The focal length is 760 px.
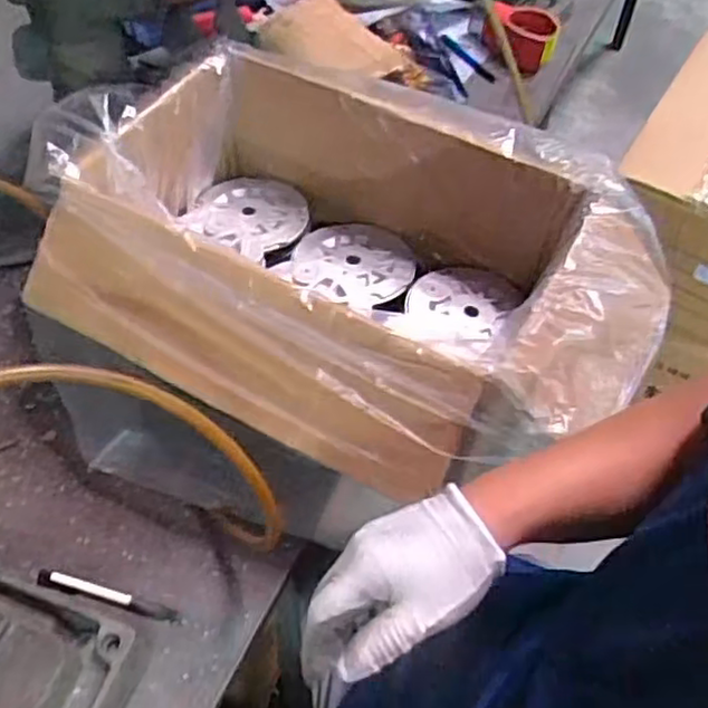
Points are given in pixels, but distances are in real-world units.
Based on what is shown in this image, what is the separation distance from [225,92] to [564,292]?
447mm

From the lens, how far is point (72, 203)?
0.696 metres

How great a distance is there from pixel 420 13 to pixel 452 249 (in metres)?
0.469

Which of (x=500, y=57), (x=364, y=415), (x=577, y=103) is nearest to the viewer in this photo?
(x=364, y=415)

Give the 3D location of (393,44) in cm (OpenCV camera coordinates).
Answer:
(5.7, -44.7, 109.4)

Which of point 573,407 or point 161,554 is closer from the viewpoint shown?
point 573,407

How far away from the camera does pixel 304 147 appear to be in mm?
872

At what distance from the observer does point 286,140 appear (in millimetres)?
880

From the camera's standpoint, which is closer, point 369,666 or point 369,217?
point 369,666

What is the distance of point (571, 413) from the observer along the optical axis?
607 mm

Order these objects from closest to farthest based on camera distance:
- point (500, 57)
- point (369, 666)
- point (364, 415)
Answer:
1. point (369, 666)
2. point (364, 415)
3. point (500, 57)

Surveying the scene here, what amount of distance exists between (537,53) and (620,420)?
80.1cm

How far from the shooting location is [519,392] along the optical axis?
579mm

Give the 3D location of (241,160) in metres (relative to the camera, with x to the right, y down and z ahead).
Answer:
(-0.137, -0.236, 0.923)

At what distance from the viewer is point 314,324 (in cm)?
61.4

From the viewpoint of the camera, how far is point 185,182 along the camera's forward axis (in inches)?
35.81

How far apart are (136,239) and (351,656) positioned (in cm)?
41.3

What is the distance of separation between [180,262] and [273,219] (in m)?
0.244

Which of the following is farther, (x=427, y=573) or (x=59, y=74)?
(x=59, y=74)

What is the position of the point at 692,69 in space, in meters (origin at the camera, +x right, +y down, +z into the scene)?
(0.529, -0.444, 1.185)

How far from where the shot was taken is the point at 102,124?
734 mm

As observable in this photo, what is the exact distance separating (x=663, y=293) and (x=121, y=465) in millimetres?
542

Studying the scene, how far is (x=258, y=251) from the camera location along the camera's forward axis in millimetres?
840
